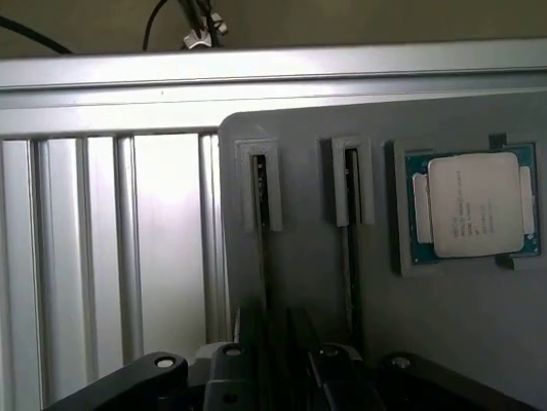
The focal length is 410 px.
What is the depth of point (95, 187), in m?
0.19
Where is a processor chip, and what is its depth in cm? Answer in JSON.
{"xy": [477, 220], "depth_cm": 16.4}
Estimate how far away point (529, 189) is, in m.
0.17
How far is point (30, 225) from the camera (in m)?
0.19
